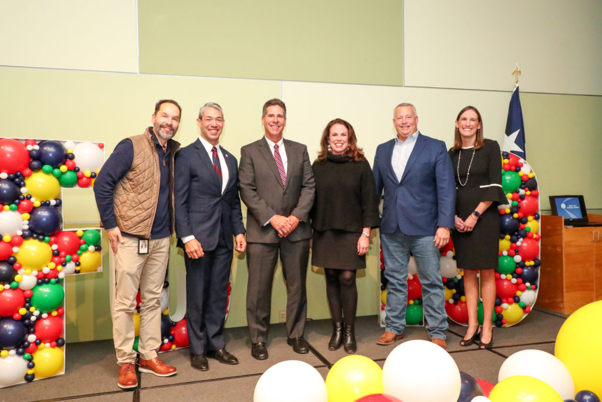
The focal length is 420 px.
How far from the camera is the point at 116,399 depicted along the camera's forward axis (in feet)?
7.86

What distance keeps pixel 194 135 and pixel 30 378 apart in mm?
2197

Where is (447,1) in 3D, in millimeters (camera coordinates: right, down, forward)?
(1542, -2096, 4426)

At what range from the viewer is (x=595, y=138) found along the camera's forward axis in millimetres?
4879

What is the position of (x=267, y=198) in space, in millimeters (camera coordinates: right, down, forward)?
(-242, -21, 3018)

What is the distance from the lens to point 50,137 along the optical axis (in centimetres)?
348

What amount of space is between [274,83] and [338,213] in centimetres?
162

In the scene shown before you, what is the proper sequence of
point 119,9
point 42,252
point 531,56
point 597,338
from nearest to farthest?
point 597,338 < point 42,252 < point 119,9 < point 531,56

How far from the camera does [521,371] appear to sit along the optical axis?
1939 mm

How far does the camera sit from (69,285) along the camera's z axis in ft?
11.5

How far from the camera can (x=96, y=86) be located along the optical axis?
11.7 ft

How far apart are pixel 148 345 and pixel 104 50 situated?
247cm

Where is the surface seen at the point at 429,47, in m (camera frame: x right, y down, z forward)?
(1.34, -1.59, 4.39)

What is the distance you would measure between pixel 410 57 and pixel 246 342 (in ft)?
10.5

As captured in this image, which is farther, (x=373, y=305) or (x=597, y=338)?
(x=373, y=305)

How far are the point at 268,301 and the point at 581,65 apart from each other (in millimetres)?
4478

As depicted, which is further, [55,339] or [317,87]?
[317,87]

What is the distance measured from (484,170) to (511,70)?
209 centimetres

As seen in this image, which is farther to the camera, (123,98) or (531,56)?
(531,56)

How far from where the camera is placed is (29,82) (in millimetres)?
3418

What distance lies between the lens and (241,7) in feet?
12.7

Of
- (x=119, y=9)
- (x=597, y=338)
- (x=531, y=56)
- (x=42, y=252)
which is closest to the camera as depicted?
(x=597, y=338)

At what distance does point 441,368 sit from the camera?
1.57 m
